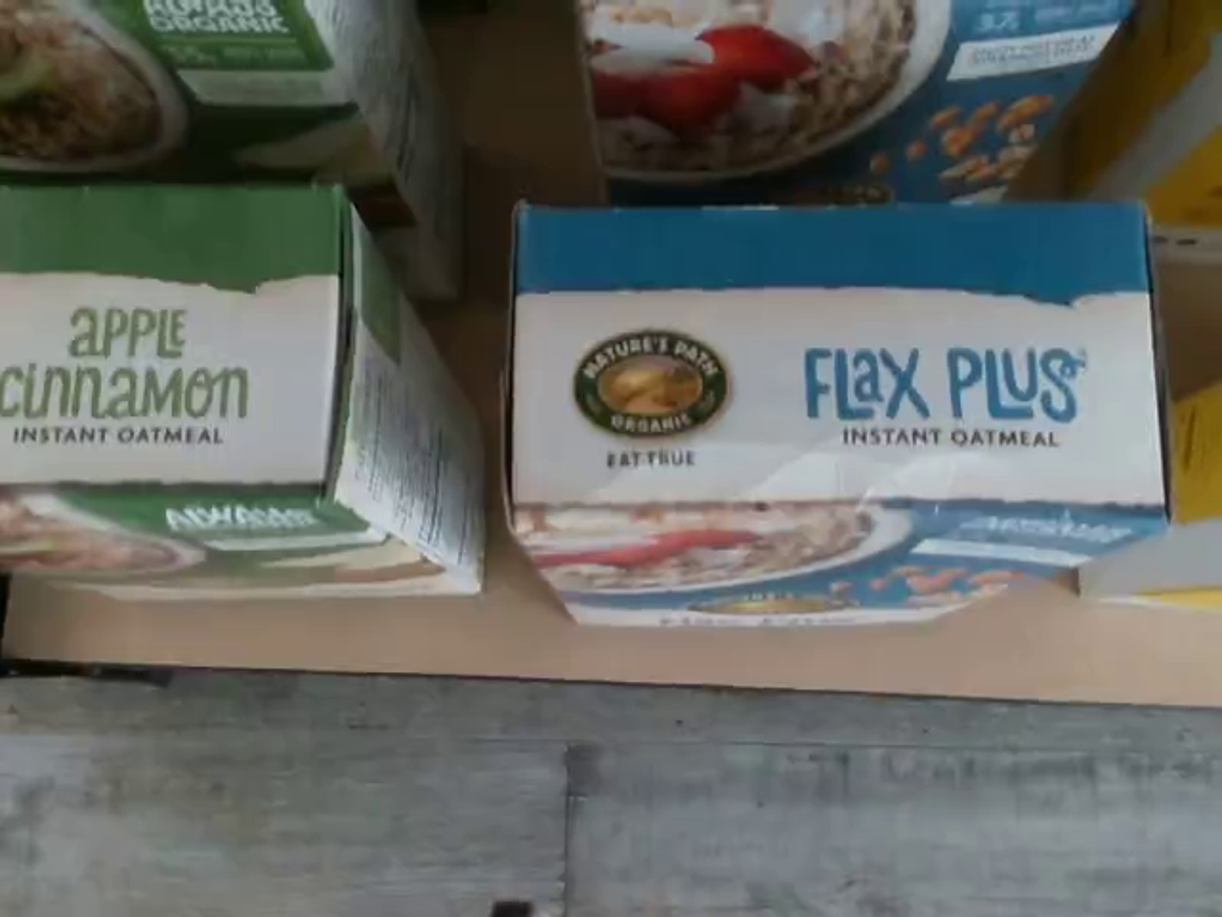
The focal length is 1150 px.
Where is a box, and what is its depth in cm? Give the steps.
Location: (799, 415)
Opposite edges: (509, 418), (1160, 411)
Apparent size = sqrt((1160 - 509)^2 + (418 - 411)^2) = 651 px
Physical size ≈ 12.2 cm
Distance = focal length * physical size / apparent size = 1150 * 12.2 / 651 = 21.6 cm
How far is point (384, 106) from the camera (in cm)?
31.6
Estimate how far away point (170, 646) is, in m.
0.421
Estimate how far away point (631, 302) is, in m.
0.223
